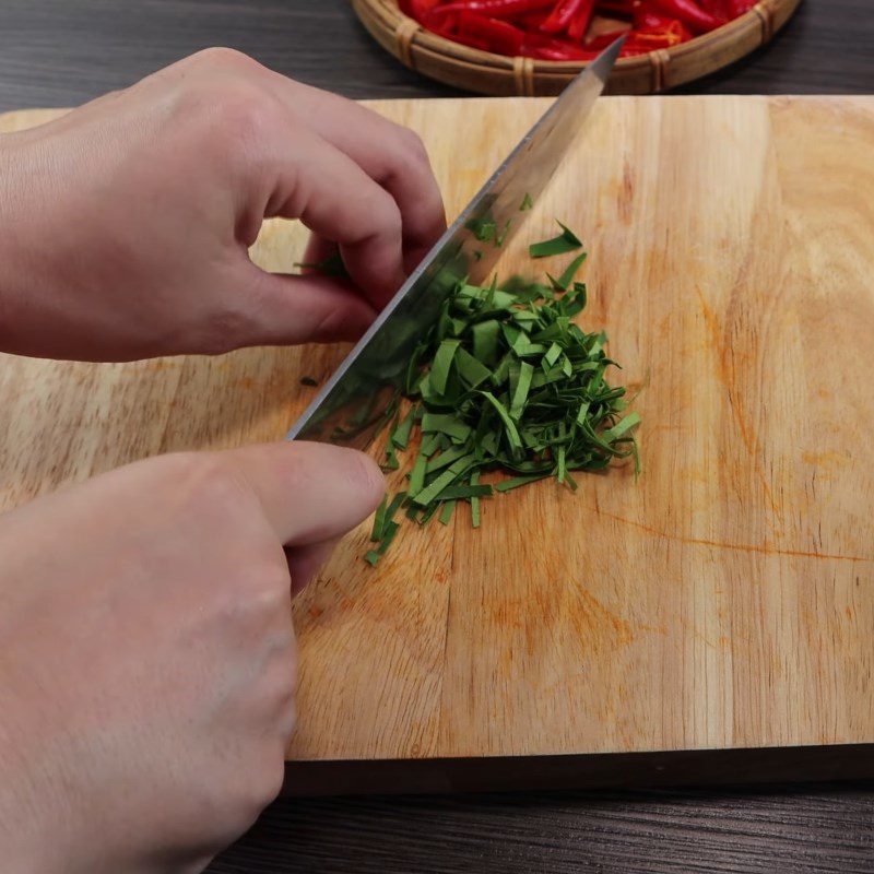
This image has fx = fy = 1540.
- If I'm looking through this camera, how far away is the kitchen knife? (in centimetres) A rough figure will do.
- 53 cm
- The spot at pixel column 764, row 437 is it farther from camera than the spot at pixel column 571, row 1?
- no
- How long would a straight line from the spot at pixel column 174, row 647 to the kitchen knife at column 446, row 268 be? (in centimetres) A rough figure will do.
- 18 cm
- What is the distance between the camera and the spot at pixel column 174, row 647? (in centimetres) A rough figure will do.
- 40 cm
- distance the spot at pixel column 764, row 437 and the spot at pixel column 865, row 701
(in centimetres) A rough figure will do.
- 10 cm
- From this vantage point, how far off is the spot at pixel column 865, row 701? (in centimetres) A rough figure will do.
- 48 cm
